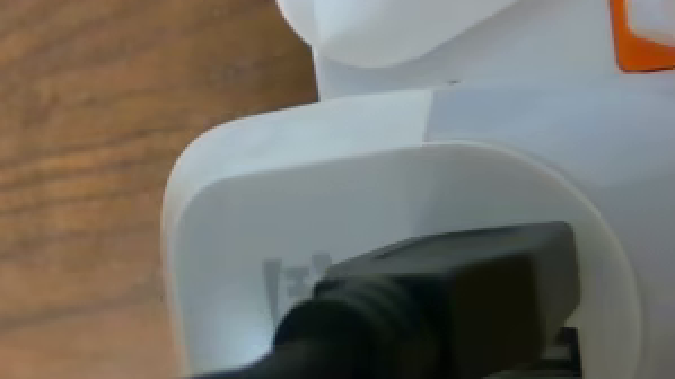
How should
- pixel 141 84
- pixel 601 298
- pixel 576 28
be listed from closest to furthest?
pixel 601 298 → pixel 576 28 → pixel 141 84

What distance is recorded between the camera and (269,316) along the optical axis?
0.085m

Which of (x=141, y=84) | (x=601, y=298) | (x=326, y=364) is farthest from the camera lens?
(x=141, y=84)

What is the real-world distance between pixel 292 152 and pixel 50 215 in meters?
0.108

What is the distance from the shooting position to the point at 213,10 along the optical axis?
0.150 meters

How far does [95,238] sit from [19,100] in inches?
1.54

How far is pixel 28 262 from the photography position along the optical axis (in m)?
0.174

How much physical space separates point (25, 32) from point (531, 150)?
0.449 ft

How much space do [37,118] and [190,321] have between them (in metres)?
0.100

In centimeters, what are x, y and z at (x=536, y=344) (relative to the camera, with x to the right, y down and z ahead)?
(1.4, 1.1, 5.3)

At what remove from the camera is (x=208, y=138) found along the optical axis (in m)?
0.093

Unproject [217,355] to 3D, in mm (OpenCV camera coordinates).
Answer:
(-15, 21, 90)

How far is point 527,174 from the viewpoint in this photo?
0.072 metres

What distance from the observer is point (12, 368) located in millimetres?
179

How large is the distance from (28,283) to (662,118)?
0.150 m

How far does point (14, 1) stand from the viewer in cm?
17.0

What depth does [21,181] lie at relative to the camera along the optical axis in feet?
0.568

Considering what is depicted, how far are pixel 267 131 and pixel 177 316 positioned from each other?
1.07 inches

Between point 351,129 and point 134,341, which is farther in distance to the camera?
point 134,341

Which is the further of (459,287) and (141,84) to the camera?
(141,84)

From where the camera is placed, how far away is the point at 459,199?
7.4 centimetres

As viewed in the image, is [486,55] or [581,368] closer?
[581,368]

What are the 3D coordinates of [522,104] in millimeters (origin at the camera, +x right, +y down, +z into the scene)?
(19, -9, 79)
